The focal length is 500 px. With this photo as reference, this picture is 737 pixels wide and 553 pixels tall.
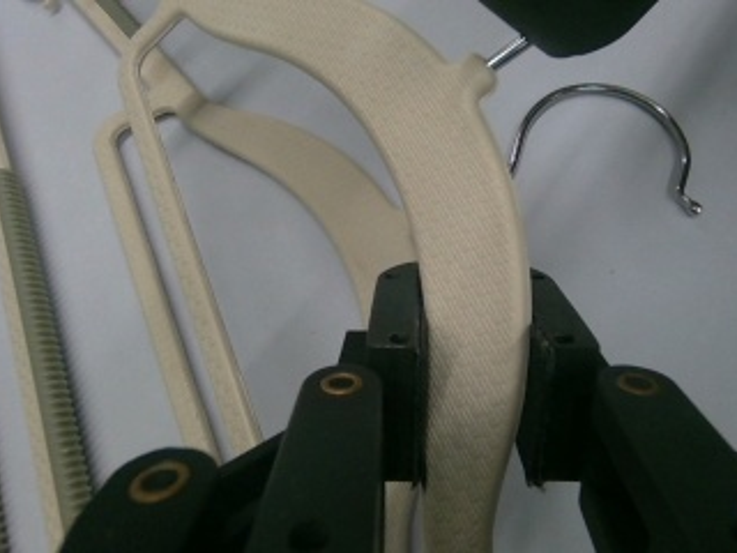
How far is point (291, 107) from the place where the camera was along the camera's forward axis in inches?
6.11

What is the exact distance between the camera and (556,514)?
0.105m

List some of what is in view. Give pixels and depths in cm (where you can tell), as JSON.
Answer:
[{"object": "chrome hook", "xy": [590, 91], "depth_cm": 14.2}, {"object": "cream hanger", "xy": [443, 148]}]

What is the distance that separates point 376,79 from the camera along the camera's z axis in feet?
0.265

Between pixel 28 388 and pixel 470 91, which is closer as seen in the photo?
pixel 470 91

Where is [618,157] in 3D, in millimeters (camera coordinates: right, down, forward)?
(70, -33, 134)

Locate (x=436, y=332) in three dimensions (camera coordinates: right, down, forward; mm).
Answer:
(11, 9, 78)

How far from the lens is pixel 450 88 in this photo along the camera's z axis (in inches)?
3.03

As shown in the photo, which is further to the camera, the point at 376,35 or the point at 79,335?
the point at 79,335

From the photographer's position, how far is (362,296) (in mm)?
126

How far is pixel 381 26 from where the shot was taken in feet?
0.264

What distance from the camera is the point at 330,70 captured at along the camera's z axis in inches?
3.29

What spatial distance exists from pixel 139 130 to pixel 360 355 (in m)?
0.118

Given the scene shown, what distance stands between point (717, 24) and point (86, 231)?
0.652ft

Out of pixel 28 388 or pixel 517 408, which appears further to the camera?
pixel 28 388

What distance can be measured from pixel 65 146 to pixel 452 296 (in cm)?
14.2

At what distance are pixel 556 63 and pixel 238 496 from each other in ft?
0.479

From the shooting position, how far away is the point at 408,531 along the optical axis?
0.302 feet
